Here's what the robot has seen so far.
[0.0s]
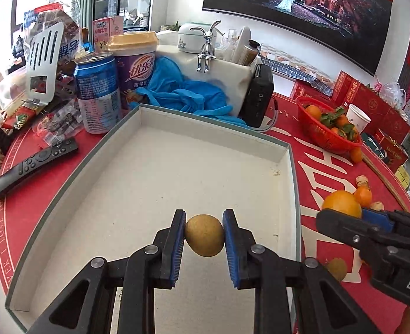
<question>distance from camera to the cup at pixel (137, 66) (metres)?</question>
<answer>The distance between the lens and the cup at pixel (137, 66) is 0.214 m.</answer>
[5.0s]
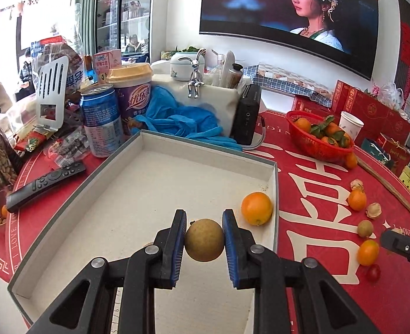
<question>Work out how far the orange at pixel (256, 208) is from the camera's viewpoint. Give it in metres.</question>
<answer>The picture puts the orange at pixel (256, 208) at a depth of 0.176 m.</answer>
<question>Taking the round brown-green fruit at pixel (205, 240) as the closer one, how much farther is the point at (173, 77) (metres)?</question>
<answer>Compared with the round brown-green fruit at pixel (205, 240), the point at (173, 77) is farther from the lens by 0.190 m.</answer>
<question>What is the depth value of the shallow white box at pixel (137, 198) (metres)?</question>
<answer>Looking through the camera, the shallow white box at pixel (137, 198) is about 0.204 m away.</answer>
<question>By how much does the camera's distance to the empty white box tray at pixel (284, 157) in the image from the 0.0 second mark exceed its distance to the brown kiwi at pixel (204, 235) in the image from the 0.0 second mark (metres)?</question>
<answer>The empty white box tray at pixel (284, 157) in the image from the 0.0 second mark is more remote from the camera than the brown kiwi at pixel (204, 235) in the image from the 0.0 second mark by 0.116 m.</answer>
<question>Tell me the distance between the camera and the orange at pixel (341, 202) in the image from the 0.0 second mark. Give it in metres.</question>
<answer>The depth of the orange at pixel (341, 202) in the image from the 0.0 second mark is 0.103 m.</answer>
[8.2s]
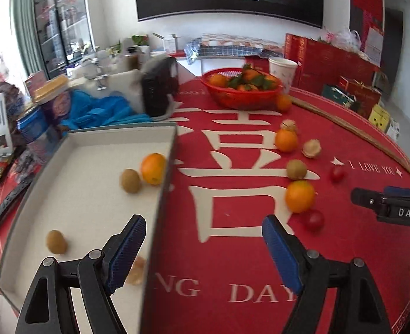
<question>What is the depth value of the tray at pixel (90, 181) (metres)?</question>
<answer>The range from the camera to the tray at pixel (90, 181) is 0.214 m.</answer>
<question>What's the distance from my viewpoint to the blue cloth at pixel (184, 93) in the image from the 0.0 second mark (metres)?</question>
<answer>Looking through the camera, the blue cloth at pixel (184, 93) in the image from the 0.0 second mark is about 0.238 m away.</answer>
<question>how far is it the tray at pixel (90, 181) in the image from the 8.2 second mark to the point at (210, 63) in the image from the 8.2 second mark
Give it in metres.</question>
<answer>The Euclidean distance from the tray at pixel (90, 181) in the image from the 8.2 second mark to the point at (210, 63) in the image from the 8.2 second mark measures 1.563 m.</answer>
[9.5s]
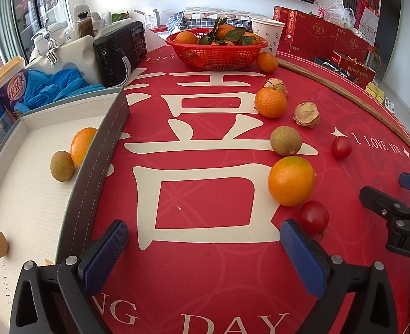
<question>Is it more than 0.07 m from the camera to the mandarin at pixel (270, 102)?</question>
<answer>yep</answer>
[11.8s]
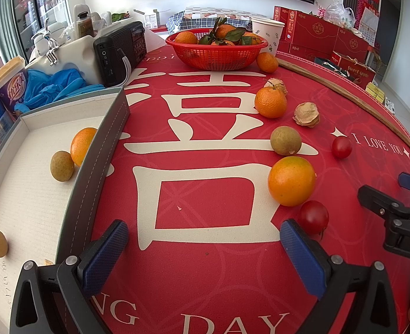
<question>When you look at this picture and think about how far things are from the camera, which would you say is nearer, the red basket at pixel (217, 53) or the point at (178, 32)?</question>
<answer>Between the red basket at pixel (217, 53) and the point at (178, 32), the one closer to the camera is the red basket at pixel (217, 53).</answer>
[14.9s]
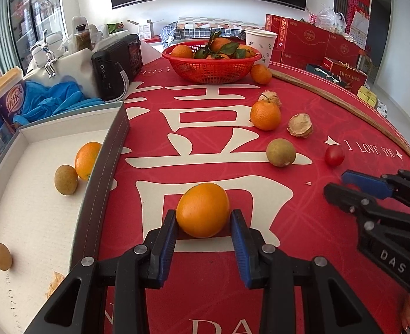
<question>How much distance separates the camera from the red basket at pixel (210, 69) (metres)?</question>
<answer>The red basket at pixel (210, 69) sits 0.232 m from the camera.</answer>
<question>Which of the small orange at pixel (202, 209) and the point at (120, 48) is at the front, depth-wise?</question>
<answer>Between the small orange at pixel (202, 209) and the point at (120, 48), the one that comes first in depth is the small orange at pixel (202, 209).</answer>
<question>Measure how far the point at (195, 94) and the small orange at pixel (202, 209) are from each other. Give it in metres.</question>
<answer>The vector from the point at (195, 94) to the small orange at pixel (202, 209) has a length of 0.195 m.</answer>
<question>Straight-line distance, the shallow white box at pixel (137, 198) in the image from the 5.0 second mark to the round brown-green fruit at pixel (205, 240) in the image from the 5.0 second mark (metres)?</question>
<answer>The shallow white box at pixel (137, 198) in the image from the 5.0 second mark and the round brown-green fruit at pixel (205, 240) in the image from the 5.0 second mark sit about 0.136 m from each other.</answer>
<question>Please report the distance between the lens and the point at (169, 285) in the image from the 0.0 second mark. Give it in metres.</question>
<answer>The picture puts the point at (169, 285) in the image from the 0.0 second mark at a depth of 0.065 m.</answer>
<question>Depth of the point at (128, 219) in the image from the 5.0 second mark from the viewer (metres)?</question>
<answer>Measured from the camera, the point at (128, 219) in the image from the 5.0 second mark is 0.180 m away.</answer>
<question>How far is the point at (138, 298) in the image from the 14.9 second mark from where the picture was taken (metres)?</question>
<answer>The camera sees the point at (138, 298) in the image from the 14.9 second mark at a depth of 0.049 m.</answer>
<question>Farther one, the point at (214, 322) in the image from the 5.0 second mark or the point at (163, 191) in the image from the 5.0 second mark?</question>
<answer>Out of the point at (214, 322) in the image from the 5.0 second mark and the point at (163, 191) in the image from the 5.0 second mark, the one further from the camera is the point at (163, 191) in the image from the 5.0 second mark.</answer>
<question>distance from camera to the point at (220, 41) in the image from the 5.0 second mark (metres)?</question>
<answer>The depth of the point at (220, 41) in the image from the 5.0 second mark is 1.536 m.</answer>
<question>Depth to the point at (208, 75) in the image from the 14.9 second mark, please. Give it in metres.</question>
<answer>The range from the camera to the point at (208, 75) in the image from the 14.9 second mark is 0.243 m.</answer>
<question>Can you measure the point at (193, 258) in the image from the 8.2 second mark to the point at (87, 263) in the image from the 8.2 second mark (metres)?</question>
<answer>The actual distance between the point at (193, 258) in the image from the 8.2 second mark and the point at (87, 263) in the image from the 8.2 second mark is close to 0.108 m.</answer>
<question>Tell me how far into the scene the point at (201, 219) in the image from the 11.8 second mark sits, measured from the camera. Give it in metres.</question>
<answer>The point at (201, 219) in the image from the 11.8 second mark sits 0.118 m from the camera.</answer>
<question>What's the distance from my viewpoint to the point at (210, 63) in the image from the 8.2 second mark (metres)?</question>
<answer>Looking through the camera, the point at (210, 63) in the image from the 8.2 second mark is about 1.434 m away.</answer>
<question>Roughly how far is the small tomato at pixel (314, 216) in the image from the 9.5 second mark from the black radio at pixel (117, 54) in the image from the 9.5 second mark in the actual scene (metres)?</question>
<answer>The actual distance between the small tomato at pixel (314, 216) in the image from the 9.5 second mark and the black radio at pixel (117, 54) in the image from the 9.5 second mark is close to 0.296 m.</answer>
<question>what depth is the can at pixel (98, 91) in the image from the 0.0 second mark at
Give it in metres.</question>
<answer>The range from the camera to the can at pixel (98, 91) in the image from the 0.0 second mark is 0.184 m.</answer>
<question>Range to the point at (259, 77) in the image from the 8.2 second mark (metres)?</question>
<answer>The distance from the camera to the point at (259, 77) in the image from the 8.2 second mark comes out to 0.296 m.</answer>
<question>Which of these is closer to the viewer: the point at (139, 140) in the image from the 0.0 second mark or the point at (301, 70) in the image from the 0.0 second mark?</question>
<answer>Between the point at (139, 140) in the image from the 0.0 second mark and the point at (301, 70) in the image from the 0.0 second mark, the one more in the foreground is the point at (139, 140) in the image from the 0.0 second mark.</answer>
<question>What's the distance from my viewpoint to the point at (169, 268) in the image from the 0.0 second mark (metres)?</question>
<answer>The point at (169, 268) in the image from the 0.0 second mark lies at roughly 0.070 m from the camera.</answer>
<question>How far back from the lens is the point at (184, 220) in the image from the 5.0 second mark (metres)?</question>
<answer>The camera is separated from the point at (184, 220) in the image from the 5.0 second mark by 0.107 m.</answer>
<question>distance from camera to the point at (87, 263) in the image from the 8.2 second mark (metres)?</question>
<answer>The point at (87, 263) in the image from the 8.2 second mark has a depth from the camera of 0.059 m.</answer>
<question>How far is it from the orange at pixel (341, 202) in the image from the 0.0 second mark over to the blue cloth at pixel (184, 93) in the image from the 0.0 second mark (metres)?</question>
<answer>The segment joining the orange at pixel (341, 202) in the image from the 0.0 second mark and the blue cloth at pixel (184, 93) in the image from the 0.0 second mark has a length of 0.227 m.</answer>
